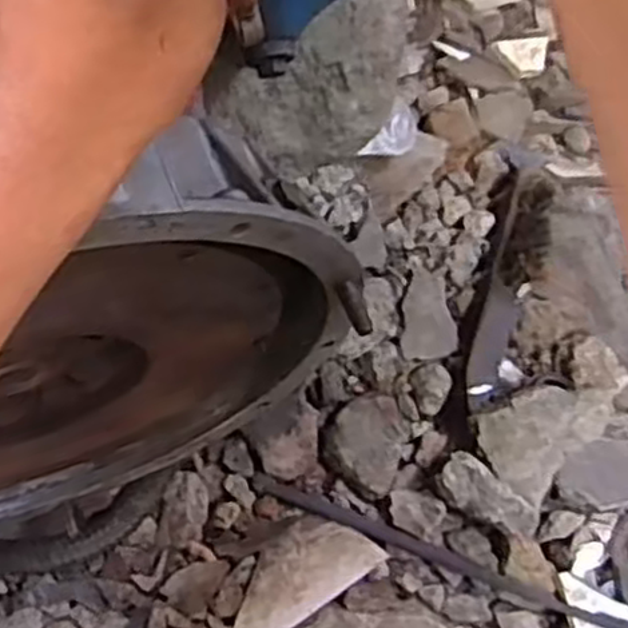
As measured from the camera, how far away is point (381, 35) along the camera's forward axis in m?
0.61

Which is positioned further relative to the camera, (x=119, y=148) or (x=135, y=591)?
(x=135, y=591)

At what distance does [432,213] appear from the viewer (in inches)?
31.82

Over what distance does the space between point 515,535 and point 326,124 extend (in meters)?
0.33

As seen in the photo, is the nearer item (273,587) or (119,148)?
(119,148)

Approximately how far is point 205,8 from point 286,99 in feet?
1.27

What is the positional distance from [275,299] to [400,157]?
38.2 centimetres

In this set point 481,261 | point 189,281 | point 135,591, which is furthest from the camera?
point 481,261

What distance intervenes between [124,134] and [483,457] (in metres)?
0.52

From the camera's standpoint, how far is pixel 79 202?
0.25 meters

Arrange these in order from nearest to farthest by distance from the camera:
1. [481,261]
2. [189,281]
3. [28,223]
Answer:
[28,223] < [189,281] < [481,261]

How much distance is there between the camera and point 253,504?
0.70 m

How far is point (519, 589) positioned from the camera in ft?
2.25

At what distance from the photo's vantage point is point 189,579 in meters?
0.67

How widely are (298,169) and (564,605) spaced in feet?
1.23

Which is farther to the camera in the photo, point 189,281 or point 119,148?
point 189,281

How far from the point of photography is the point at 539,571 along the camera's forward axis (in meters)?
0.69

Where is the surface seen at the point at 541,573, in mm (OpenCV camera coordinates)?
(168, 195, 688)

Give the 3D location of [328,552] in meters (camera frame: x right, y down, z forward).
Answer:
(0.010, 0.183, 0.686)

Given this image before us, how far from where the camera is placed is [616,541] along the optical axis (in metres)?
0.71

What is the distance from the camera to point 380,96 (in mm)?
633

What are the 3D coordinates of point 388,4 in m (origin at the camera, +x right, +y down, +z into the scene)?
(0.047, -0.202, 0.618)
